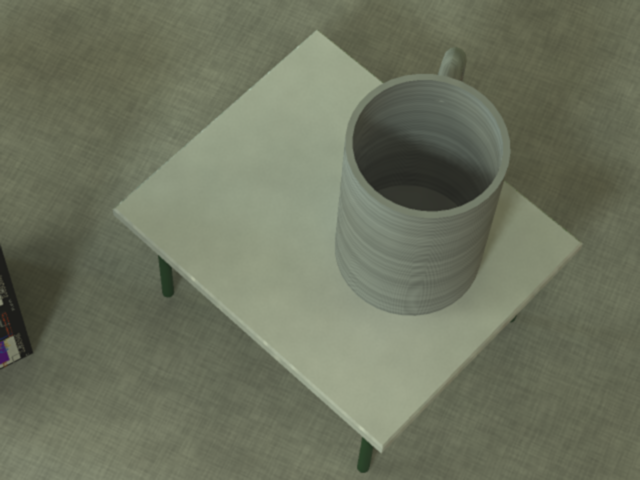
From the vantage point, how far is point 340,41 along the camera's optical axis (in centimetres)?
94.1

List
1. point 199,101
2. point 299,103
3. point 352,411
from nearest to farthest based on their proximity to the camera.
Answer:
point 352,411, point 299,103, point 199,101

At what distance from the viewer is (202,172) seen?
2.617 ft

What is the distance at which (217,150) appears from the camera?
80.3cm

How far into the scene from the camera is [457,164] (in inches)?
29.97

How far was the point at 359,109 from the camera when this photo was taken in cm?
70.2

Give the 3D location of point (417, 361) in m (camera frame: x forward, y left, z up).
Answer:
(0.759, -0.044, -0.055)

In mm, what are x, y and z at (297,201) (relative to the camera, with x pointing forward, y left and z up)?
(793, 11, 18)

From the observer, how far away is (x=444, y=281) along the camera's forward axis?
0.74 meters

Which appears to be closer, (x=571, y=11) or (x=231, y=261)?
(x=231, y=261)

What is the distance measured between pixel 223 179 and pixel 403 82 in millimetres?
125

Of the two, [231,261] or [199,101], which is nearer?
[231,261]

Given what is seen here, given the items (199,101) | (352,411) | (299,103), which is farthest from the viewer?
(199,101)

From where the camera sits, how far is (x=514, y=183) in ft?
2.97

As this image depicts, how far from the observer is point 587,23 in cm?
95.2

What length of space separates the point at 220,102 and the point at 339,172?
0.14 metres

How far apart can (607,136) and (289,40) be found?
184 mm

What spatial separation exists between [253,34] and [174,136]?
78mm

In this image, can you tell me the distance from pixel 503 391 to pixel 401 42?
213 mm

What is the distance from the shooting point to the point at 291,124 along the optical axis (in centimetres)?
81.1

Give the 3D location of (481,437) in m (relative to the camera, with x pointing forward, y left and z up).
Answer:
(0.840, -0.081, -0.099)

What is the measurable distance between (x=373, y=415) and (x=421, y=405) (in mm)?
22

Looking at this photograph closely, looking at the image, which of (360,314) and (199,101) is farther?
(199,101)
